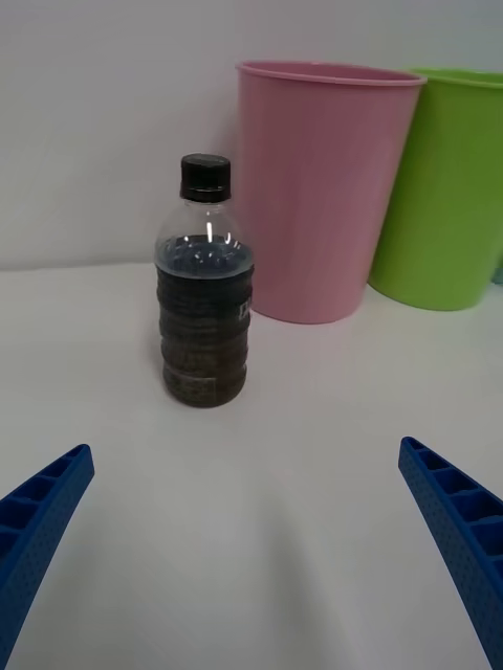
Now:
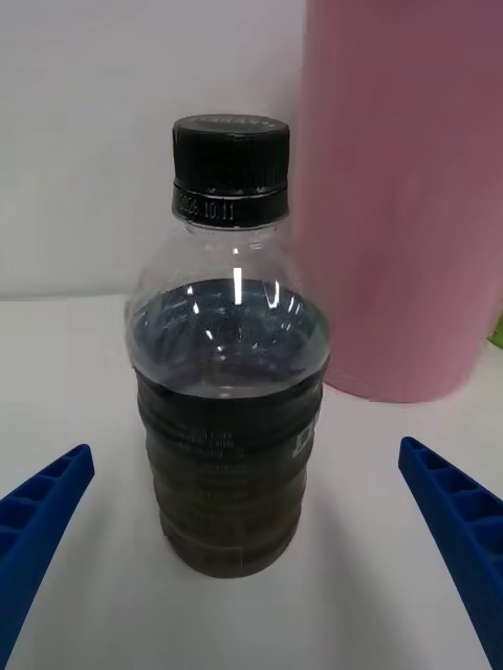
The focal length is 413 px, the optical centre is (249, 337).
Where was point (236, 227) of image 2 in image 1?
[208, 203]
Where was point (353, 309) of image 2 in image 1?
[275, 261]
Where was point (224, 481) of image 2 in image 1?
[205, 329]
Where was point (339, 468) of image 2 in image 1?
[269, 357]
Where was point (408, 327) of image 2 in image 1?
[308, 271]
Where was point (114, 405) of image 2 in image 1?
[122, 331]
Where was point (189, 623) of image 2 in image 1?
[187, 422]
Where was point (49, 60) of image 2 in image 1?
[64, 96]
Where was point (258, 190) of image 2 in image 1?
[218, 187]
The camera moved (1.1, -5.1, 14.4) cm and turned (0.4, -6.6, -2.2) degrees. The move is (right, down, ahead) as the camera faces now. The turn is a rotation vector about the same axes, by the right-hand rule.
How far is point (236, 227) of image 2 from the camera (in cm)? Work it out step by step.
Match in image 1: (208, 203)
Lens distortion: small
Corrected for the turn = (208, 203) rotated by (-0.4, 6.6, 2.2) degrees = (261, 206)
Parallax in x = 261 − 236 = 25 px
Pixels from centre = 261 − 249 = 12 px
Depth = (focal length × move right − pixels from centre × move ahead) ÷ parallax = (413 × 1.1 − 12 × 14.4) ÷ 25 = (454.3 − 172.8) ÷ 25 = 281.5 ÷ 25 = 11.3 cm
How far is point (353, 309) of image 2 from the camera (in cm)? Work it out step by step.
Match in image 1: (275, 261)
Lens distortion: small
Corrected for the turn = (275, 261) rotated by (-0.4, 6.6, 2.2) degrees = (326, 265)
Parallax in y = 265 − 309 = -44 px
Pixels from centre = 265 − 337 = -72 px
Depth = (focal length × move down − pixels from centre × move ahead) ÷ parallax = (413 × (-5.1) − (-72) × 14.4) ÷ (-44) = (-2106.3 − (-1036.8)) ÷ (-44) = -1069.5 ÷ (-44) = 24.3 cm
